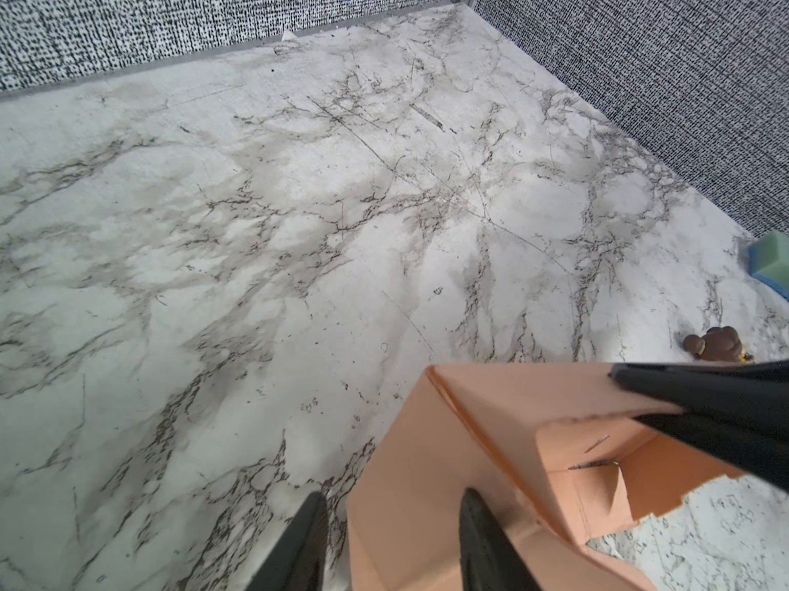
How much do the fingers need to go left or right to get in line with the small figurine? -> 284 millimetres to the right
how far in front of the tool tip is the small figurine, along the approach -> 186 millimetres
